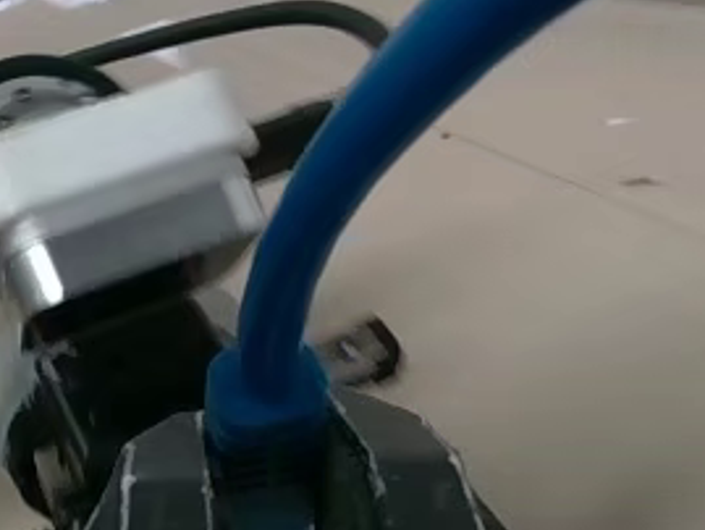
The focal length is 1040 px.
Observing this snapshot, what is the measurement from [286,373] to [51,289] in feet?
0.258

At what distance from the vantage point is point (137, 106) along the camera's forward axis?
0.527 ft

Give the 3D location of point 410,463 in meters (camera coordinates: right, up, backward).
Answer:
(0.004, -0.015, -0.079)

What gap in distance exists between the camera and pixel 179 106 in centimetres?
16.1

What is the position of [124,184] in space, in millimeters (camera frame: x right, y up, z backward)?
(-34, 12, -153)

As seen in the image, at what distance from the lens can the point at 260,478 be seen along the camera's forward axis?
8.9 cm

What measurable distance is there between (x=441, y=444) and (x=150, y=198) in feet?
0.279

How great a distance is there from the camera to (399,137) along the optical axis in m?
0.067

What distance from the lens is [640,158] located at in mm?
392

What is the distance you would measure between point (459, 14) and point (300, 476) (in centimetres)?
4.4

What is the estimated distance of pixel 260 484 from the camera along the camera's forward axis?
89 mm

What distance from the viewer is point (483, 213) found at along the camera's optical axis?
0.369 meters

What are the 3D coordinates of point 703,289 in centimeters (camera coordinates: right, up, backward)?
(10.0, -0.8, -32.2)

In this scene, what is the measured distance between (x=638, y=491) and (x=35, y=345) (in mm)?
150

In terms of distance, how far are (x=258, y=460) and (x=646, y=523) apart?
0.181 m

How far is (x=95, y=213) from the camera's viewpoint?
0.152m

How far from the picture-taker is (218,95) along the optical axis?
16.4 centimetres
